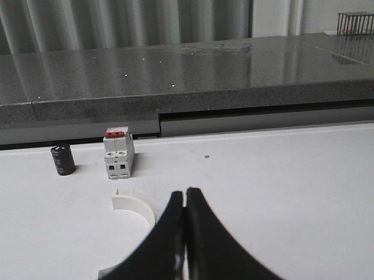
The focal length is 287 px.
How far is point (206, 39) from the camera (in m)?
1.05
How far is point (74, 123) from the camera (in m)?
0.57
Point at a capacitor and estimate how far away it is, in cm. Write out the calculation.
Location: (63, 161)
Endpoints: (59, 144), (68, 175)
Size in the image = √((68 - 59)² + (175 - 144)²) = 32 px
Physical size ≈ 5.3 cm
Distance from the camera = focal length · physical size / size in the image = 287 · 5.3 / 32 = 47.5 cm
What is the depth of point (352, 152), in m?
0.50
